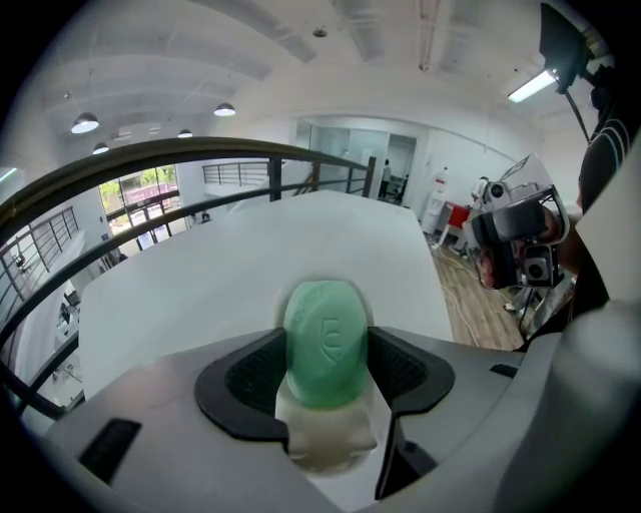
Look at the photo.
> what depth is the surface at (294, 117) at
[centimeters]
343.8 centimeters.
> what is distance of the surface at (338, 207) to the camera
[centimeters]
67.9 centimeters.
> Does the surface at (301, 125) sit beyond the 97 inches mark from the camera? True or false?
True.
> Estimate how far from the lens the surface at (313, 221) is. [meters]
0.492 meters.
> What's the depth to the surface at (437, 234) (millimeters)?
3146 millimeters.
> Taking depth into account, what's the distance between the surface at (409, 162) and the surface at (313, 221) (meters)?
6.848 meters.
